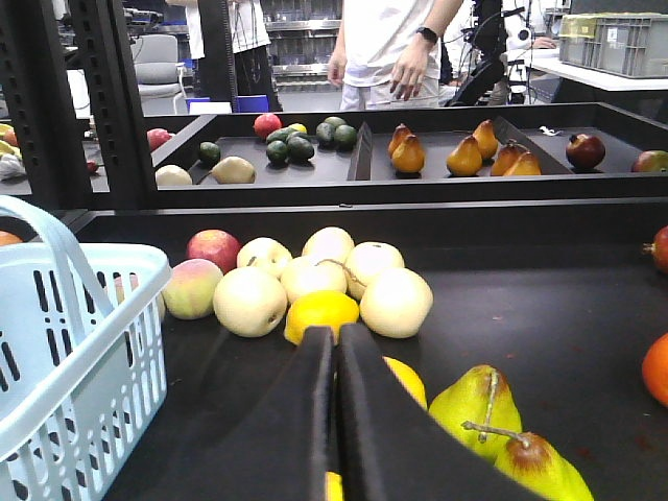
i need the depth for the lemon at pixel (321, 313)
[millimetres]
About 570 millimetres.
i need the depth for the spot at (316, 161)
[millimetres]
About 1328 millimetres.
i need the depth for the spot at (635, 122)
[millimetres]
About 1330 millimetres.
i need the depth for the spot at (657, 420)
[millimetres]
About 477 millimetres.
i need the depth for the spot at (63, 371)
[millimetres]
About 325 millimetres.
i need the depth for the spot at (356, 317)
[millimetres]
About 596 millimetres.
